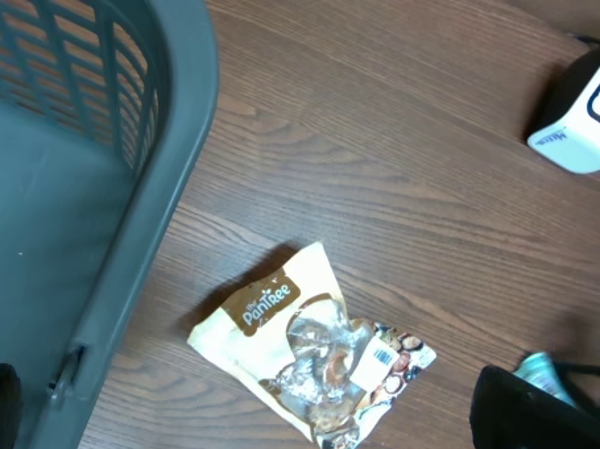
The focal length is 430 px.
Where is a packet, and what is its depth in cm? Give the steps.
Position in the image: (325, 364)
Edge pixels: (247, 287), (385, 411)
Apparent size = sqrt((385 - 247)^2 + (411 - 287)^2) = 186 px
True size ≈ 19.4 cm
Distance = focal length * true size / apparent size = 430 * 19.4 / 186 = 44.8 cm
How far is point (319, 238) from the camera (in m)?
0.46
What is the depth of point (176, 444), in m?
0.42
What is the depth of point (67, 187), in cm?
40.4
